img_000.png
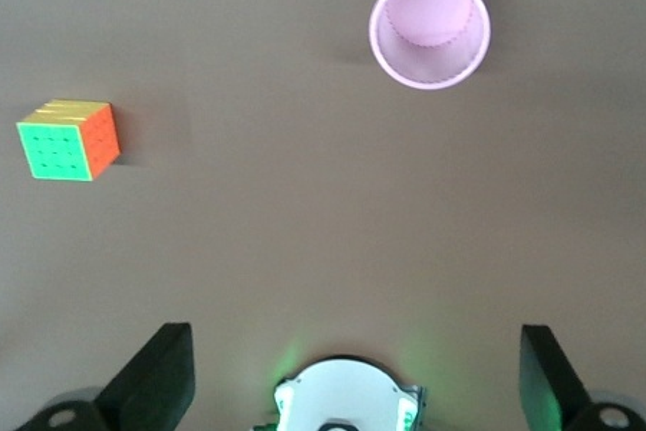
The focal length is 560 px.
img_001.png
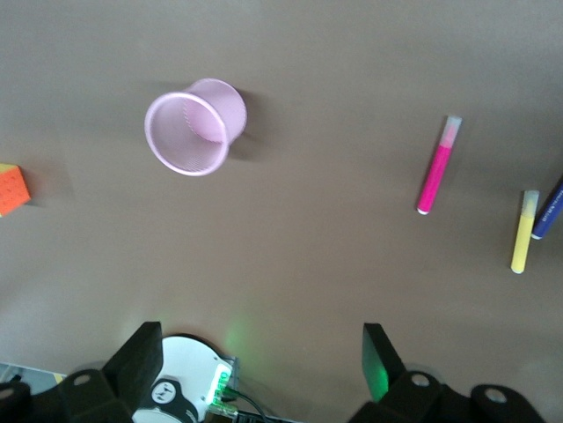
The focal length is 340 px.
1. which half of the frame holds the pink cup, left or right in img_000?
Right.
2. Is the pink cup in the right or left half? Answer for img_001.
Left.
